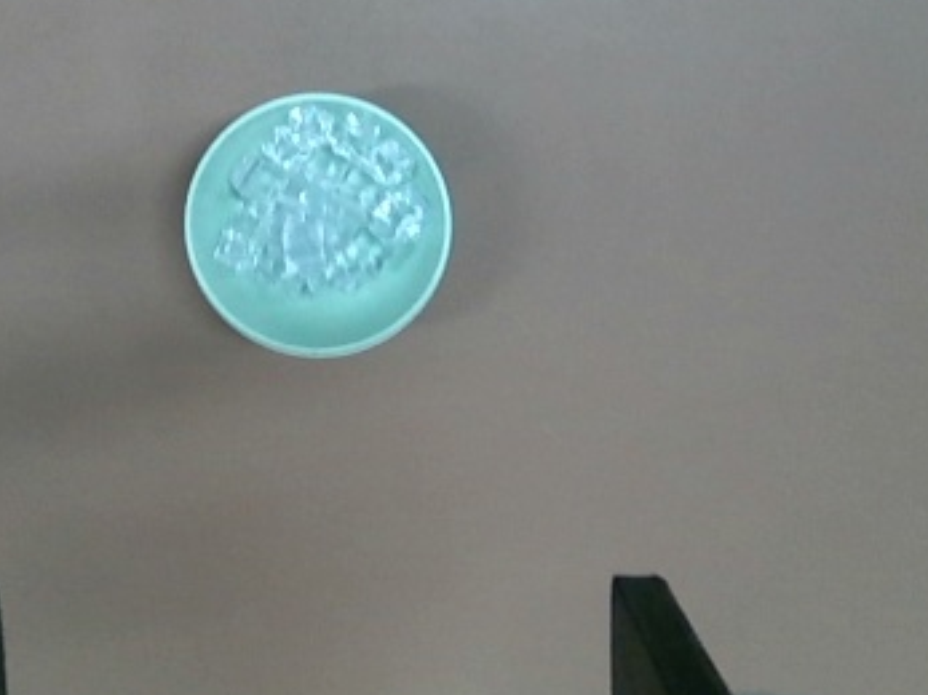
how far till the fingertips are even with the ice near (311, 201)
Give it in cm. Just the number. 38.2
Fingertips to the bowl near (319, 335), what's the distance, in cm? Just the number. 37.6
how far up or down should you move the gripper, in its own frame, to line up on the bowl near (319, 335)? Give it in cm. down by 4.3
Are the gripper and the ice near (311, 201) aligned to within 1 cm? no
